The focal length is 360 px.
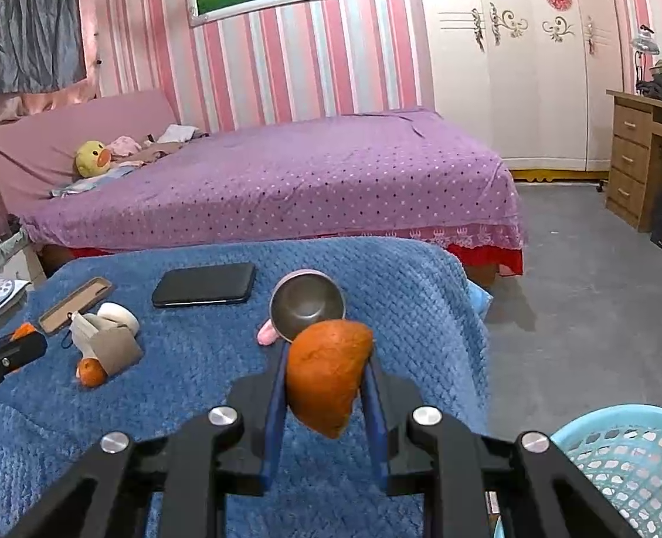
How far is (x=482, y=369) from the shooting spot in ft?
1.368

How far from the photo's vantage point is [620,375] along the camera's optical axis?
2.550 ft

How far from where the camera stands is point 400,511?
208mm

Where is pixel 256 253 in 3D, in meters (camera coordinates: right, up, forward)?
(-0.117, 0.025, 0.562)

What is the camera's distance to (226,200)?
1.114 meters

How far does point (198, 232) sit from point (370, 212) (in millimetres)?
578

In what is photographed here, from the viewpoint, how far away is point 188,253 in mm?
593

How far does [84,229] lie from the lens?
1.233 meters

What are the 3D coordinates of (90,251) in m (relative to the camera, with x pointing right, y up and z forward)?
(-1.009, 0.062, 1.278)

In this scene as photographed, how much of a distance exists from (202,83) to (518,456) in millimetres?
3341

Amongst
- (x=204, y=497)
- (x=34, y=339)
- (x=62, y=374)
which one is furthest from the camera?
(x=62, y=374)

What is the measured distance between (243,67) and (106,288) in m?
2.741

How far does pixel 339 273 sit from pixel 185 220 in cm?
85.7

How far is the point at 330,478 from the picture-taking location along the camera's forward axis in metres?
0.241

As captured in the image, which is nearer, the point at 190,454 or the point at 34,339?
the point at 190,454

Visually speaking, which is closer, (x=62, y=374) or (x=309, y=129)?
(x=62, y=374)

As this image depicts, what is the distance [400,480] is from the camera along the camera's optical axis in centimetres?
6.6

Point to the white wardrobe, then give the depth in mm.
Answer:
(521, 39), 1790 mm
